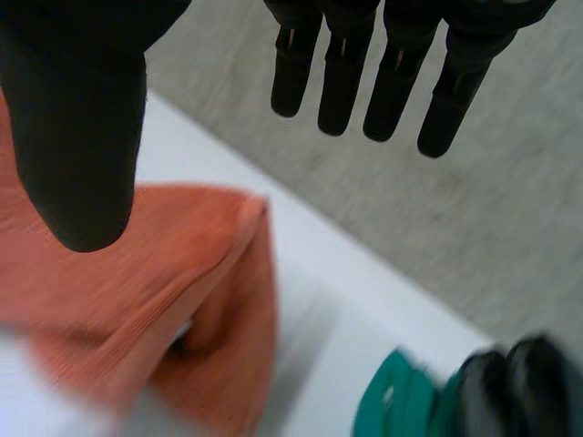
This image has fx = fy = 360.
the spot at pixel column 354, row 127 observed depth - 533 millimetres
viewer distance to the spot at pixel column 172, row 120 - 601 millimetres
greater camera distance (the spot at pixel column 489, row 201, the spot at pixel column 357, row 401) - the spot at pixel column 489, row 201
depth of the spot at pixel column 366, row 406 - 279 millimetres
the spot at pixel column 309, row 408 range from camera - 262 millimetres
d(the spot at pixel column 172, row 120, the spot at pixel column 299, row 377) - 474 millimetres
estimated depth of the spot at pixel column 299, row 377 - 283 millimetres
